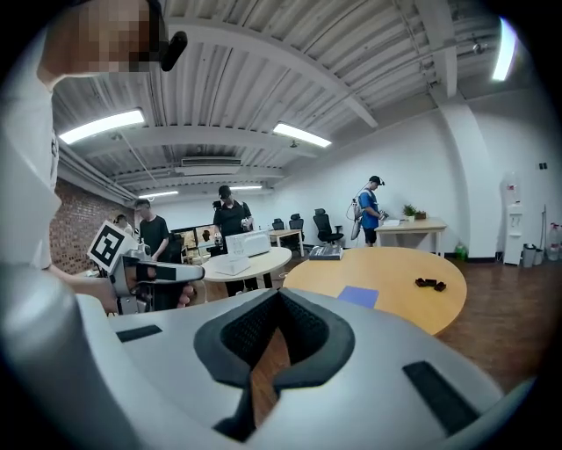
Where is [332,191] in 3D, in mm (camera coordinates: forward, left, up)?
(3339, -1410, 849)

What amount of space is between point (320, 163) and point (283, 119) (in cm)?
172.5

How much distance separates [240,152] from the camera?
3.155m

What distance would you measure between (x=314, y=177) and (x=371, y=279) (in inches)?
142.67

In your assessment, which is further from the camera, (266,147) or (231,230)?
(266,147)

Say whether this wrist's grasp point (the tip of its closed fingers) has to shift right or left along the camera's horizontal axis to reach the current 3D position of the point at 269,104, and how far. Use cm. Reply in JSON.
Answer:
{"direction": "left", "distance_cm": 16.0}

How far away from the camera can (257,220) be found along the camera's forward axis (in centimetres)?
550.6

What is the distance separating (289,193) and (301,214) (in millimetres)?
937

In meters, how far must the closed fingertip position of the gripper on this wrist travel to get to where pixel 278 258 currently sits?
1.156

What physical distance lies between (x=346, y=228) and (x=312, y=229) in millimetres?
1203

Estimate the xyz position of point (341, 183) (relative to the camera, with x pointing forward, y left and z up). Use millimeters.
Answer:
(3080, -1550, 1000)

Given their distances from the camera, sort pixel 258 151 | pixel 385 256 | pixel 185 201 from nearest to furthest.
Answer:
pixel 385 256, pixel 258 151, pixel 185 201

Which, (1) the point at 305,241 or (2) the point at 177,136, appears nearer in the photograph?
(2) the point at 177,136

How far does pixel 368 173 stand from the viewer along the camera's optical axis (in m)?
2.474

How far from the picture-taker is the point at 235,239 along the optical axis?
1.320 metres

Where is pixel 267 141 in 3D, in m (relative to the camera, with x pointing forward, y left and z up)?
(2.549, 0.255, 1.741)

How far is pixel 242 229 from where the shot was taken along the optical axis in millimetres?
1658

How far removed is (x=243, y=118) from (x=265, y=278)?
2590 millimetres

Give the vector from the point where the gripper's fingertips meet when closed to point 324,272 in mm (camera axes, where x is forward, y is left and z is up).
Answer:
(680, -292, -257)

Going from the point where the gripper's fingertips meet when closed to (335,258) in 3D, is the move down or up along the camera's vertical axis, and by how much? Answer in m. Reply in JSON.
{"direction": "down", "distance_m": 0.218}

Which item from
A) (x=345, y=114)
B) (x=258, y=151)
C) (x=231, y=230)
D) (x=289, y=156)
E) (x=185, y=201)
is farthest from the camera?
(x=185, y=201)

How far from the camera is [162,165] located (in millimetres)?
2566

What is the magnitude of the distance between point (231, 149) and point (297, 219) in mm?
2684

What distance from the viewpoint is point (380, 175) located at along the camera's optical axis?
2.258 metres

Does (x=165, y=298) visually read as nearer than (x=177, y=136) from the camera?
Yes

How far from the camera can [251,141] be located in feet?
7.773

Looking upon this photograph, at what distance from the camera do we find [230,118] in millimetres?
1905
